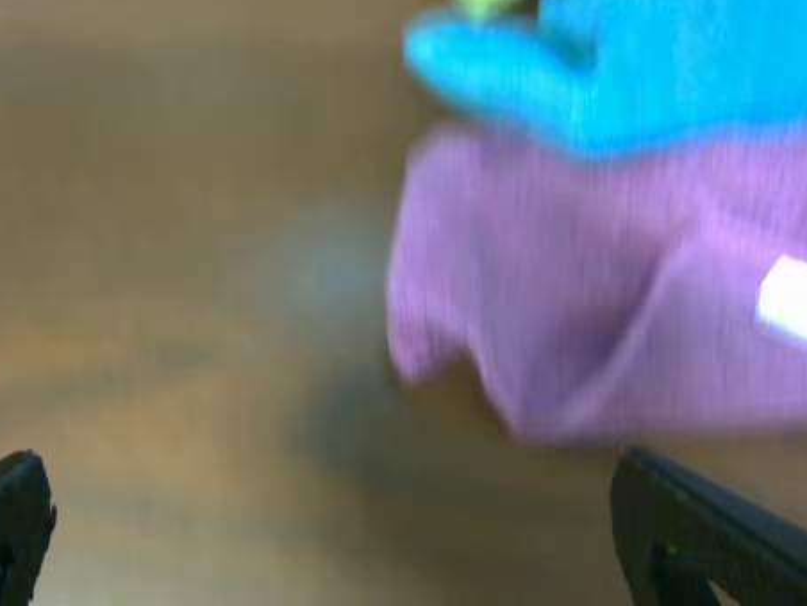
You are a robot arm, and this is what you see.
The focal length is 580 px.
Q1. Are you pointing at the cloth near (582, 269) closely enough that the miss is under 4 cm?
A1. no

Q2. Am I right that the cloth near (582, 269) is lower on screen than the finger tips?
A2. no

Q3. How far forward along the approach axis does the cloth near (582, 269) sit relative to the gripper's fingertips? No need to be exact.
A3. 15 cm

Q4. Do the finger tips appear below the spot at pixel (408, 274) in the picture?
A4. yes

